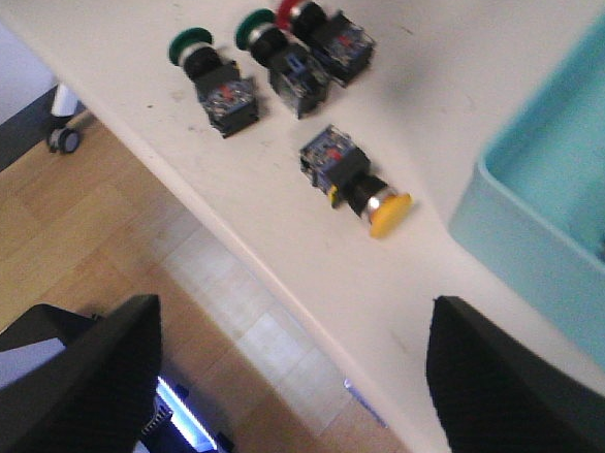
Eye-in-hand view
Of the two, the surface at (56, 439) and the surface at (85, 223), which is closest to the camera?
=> The nearer to the camera, of the surface at (56, 439) and the surface at (85, 223), is the surface at (56, 439).
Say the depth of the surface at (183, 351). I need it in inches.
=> The distance from the camera to the surface at (183, 351) comes out to 43.5 in.
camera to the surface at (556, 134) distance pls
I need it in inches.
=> From the lens, the surface at (556, 134) is about 15.5 in away.
